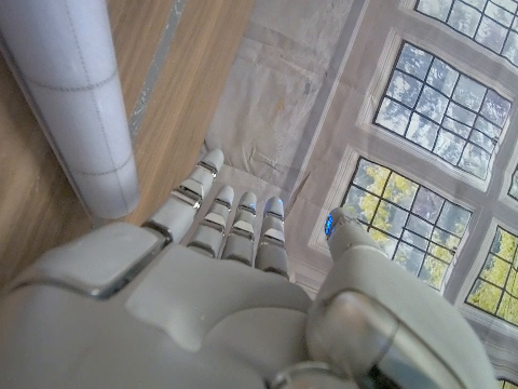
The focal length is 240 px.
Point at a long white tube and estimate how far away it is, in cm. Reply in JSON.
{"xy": [51, 32], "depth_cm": 8.2}
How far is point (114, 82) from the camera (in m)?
0.111
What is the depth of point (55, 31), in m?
0.083
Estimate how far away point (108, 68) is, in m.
0.103
